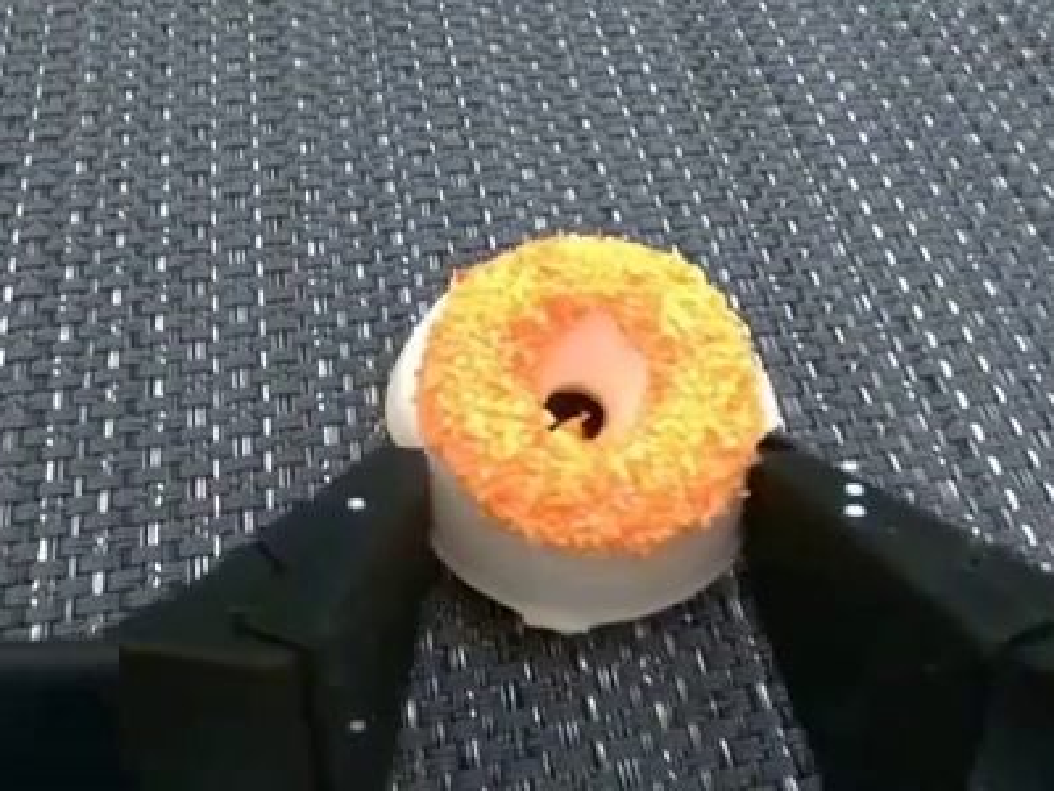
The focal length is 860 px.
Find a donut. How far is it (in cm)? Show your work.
Position in the image: (583, 404)
Opposite edges: (517, 246), (657, 610)
Size in the image = √((657 − 517)² + (610 − 246)²) = 390 px
Real size ≈ 4.6 cm
Distance from the camera = focal length × real size / size in the image = 860 × 4.6 / 390 = 10.1 cm
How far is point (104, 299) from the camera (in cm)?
12.4
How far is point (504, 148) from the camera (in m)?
0.146
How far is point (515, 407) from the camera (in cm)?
9.6
